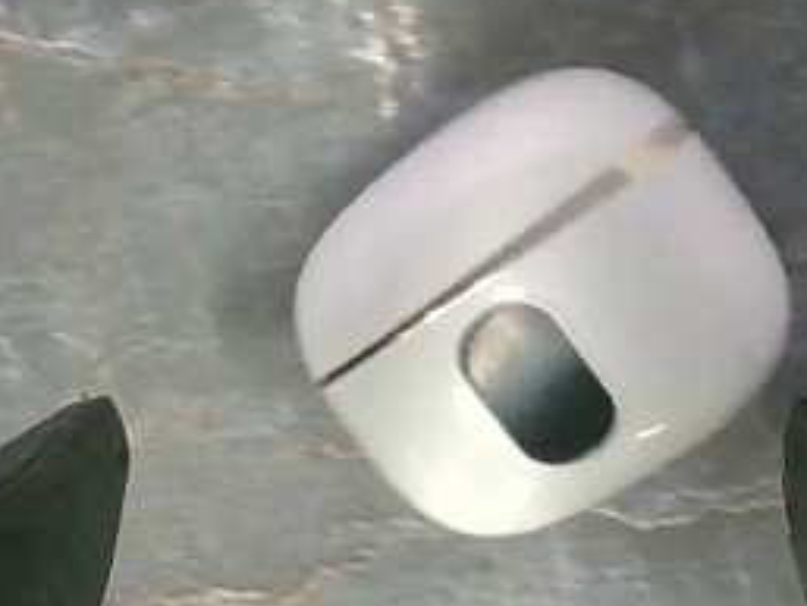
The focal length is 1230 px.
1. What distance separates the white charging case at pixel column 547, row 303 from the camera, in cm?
The depth of the white charging case at pixel column 547, row 303 is 13.0 cm.
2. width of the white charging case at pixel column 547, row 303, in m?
To fit around the white charging case at pixel column 547, row 303, the fingers should spread 0.052 m.
